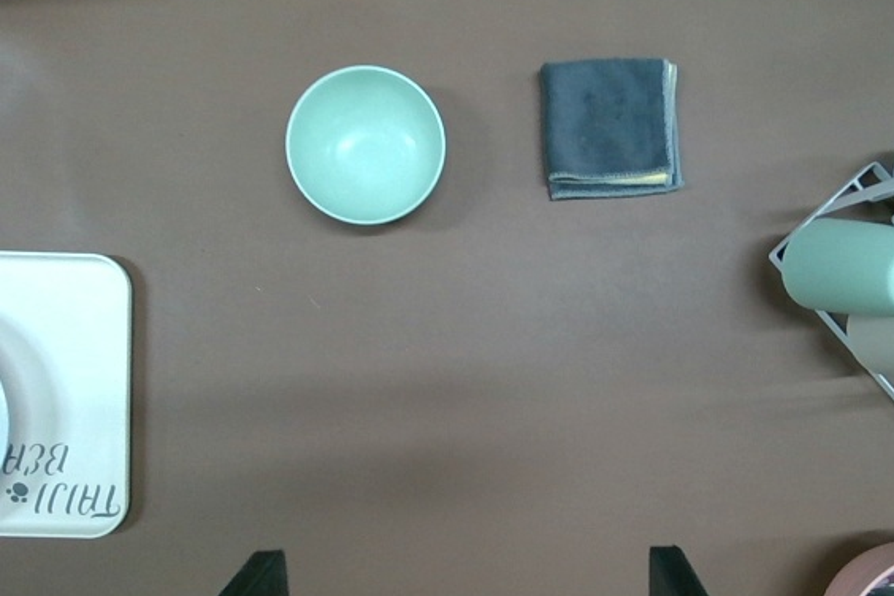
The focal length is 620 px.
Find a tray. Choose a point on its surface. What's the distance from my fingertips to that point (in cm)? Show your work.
Where the fingertips would meet: at (470, 557), depth ~ 16.4 cm
Tray: at (65, 303), depth ~ 56.9 cm
Forward = object depth - fingertip depth = 56.9 - 16.4 = 40.5 cm
Right of the fingertips ~ -40.7 cm
Down from the fingertips ~ -8.8 cm
Total distance = sqrt(forward**2 + right**2 + down**2) = sqrt(40.5**2 + (-40.7)**2 + (-8.8)**2) = 58.1 cm
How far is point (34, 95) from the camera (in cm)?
56.8
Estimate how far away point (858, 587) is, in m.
0.502
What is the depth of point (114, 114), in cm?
56.8
